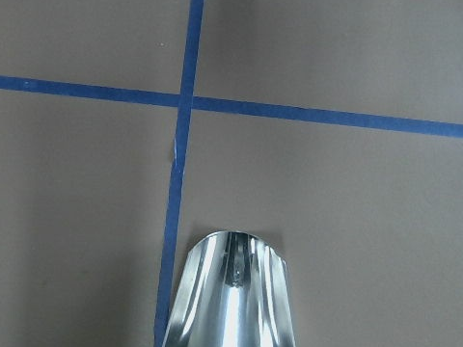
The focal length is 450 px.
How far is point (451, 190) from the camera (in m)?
0.338
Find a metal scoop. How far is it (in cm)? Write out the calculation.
Pixel: (230, 333)
Edges: (174, 306), (288, 306)
Apparent span = 288 - 174 = 114 px
Real span ≈ 8.4 cm
Depth = focal length * real span / apparent span = 450 * 8.4 / 114 = 33.2 cm
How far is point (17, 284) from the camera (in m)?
0.347
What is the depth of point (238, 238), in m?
0.333
